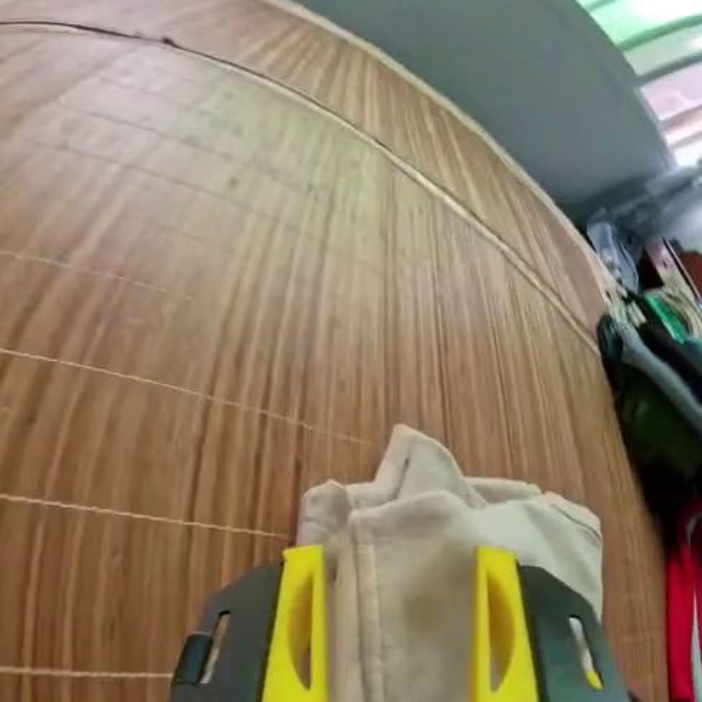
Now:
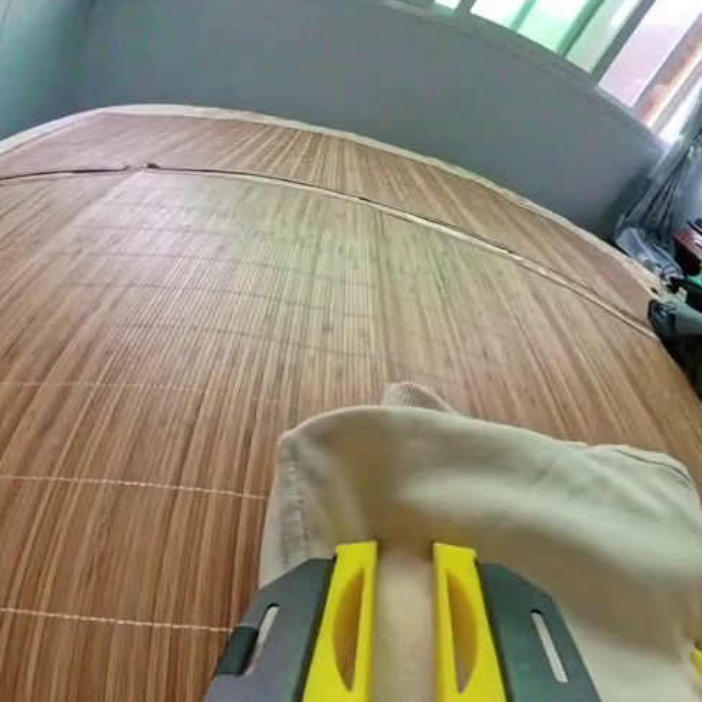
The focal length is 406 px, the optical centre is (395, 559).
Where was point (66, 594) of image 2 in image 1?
[97, 642]
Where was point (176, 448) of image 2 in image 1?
[191, 469]
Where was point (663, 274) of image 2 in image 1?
[621, 280]
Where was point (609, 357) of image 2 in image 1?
[556, 371]
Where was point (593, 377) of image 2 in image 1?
[540, 400]
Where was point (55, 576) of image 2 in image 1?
[80, 621]
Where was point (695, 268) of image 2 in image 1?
[653, 284]
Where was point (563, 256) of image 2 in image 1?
[540, 248]
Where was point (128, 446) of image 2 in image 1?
[139, 461]
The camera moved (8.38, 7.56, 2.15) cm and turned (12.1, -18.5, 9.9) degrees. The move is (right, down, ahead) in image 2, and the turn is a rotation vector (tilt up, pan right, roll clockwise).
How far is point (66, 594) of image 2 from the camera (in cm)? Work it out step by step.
In image 1: (97, 642)
Lens distortion: too large to triangulate
Depth by eye ≈ 15.5 cm
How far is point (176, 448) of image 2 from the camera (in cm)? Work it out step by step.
In image 1: (191, 469)
Lens distortion: too large to triangulate
Depth by eye ≈ 21.1 cm
